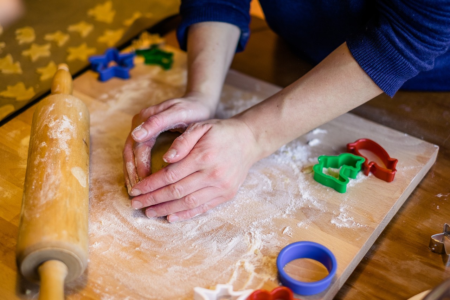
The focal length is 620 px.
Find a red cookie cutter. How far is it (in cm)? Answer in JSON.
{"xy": [372, 165], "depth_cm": 81.6}
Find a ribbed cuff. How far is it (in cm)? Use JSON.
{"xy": [380, 60], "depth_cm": 75.3}
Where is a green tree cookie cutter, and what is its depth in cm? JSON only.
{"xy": [344, 173], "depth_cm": 81.1}
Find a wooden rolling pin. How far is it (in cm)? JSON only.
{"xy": [56, 190], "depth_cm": 68.4}
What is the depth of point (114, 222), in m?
0.750
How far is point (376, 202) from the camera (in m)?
0.781
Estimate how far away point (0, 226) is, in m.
0.743
